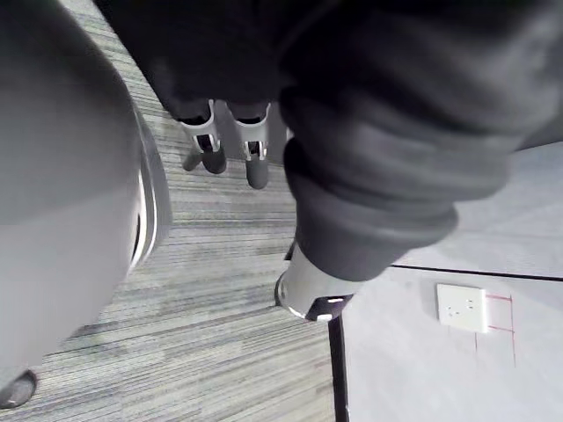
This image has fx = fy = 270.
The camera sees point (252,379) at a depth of 685mm.
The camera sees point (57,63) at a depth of 74mm.
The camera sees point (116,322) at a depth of 529mm.
